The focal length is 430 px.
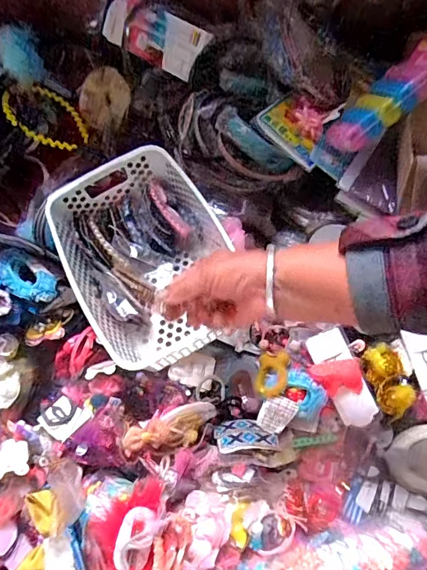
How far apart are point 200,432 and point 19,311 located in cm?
29.0

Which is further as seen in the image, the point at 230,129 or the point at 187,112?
the point at 187,112

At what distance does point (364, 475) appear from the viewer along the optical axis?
1.742ft

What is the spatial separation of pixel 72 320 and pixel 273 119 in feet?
1.307

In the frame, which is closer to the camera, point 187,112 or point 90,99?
point 187,112

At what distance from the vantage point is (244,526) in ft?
1.536

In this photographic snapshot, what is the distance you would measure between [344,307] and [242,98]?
417 millimetres

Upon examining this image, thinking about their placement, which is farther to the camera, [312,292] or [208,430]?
[208,430]

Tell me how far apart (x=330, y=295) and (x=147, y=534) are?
298 mm

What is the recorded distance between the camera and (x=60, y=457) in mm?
519

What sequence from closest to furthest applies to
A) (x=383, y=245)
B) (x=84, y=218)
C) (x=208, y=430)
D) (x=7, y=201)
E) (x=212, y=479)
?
(x=383, y=245) → (x=212, y=479) → (x=208, y=430) → (x=84, y=218) → (x=7, y=201)

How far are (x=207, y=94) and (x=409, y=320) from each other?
0.482 m

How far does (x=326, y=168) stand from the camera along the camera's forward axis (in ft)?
2.055

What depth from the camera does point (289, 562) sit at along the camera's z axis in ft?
1.387

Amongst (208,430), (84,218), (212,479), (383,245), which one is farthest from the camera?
(84,218)

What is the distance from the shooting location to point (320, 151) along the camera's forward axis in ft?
2.035

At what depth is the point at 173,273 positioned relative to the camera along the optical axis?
656 millimetres

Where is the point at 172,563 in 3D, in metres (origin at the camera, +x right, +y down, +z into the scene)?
(-0.043, 0.293, 0.432)

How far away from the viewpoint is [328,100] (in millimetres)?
626

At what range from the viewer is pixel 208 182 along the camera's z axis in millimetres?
681

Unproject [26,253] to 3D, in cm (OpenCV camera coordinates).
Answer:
(-26.9, -4.4, 63.9)

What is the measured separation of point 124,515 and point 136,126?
649 millimetres

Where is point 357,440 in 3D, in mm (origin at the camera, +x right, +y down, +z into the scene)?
(190, 206, 547)
